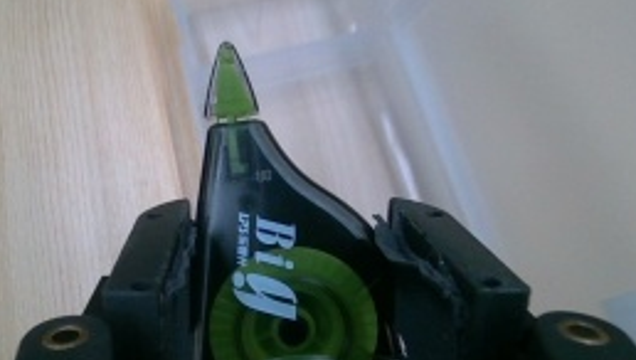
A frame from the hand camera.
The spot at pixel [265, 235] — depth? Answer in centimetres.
8.5 centimetres
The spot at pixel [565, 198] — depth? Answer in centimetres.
19.0 centimetres
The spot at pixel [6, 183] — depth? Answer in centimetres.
18.1 centimetres
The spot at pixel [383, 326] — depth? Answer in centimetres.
8.8 centimetres
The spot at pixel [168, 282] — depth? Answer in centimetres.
7.3 centimetres
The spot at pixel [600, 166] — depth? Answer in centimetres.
19.5 centimetres
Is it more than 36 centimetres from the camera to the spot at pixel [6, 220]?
nope
